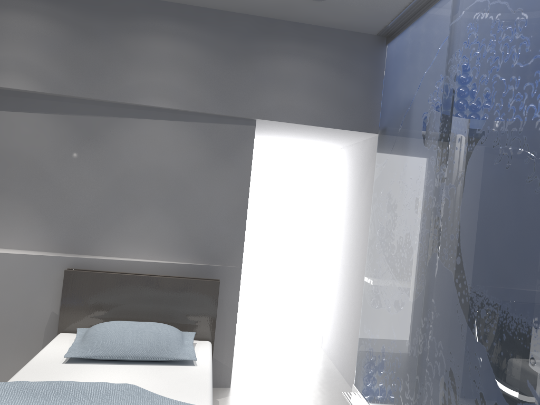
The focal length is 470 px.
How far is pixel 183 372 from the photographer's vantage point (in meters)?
2.58

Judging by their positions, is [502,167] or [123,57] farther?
[123,57]

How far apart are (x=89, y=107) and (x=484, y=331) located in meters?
2.84

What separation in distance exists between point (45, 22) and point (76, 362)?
2245 mm

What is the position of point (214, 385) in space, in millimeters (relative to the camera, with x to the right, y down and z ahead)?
(-406, 1346, 3445)

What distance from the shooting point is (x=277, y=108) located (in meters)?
3.46

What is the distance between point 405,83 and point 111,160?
2114mm

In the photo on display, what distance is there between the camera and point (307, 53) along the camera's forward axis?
349 cm

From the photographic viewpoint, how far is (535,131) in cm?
178

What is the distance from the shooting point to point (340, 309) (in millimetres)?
4170

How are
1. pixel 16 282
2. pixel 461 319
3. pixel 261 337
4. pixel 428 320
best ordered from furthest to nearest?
1. pixel 261 337
2. pixel 16 282
3. pixel 428 320
4. pixel 461 319

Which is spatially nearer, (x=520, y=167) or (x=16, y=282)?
(x=520, y=167)

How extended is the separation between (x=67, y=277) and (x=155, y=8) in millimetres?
1958

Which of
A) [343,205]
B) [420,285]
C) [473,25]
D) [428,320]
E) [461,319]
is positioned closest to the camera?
[461,319]

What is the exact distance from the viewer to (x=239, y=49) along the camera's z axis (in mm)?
3407

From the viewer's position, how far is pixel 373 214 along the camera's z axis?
3504 millimetres

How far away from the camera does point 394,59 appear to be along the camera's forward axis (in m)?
3.39

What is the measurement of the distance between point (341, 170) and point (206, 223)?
5.56 ft

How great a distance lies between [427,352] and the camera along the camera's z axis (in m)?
2.45

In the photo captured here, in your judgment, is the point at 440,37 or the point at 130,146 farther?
the point at 130,146

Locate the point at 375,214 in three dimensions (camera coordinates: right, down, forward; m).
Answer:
(0.78, 0.09, 3.46)

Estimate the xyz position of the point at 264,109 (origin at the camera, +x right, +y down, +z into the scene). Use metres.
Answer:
(-0.04, -0.68, 3.44)

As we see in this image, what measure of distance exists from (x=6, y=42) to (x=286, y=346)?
348 cm
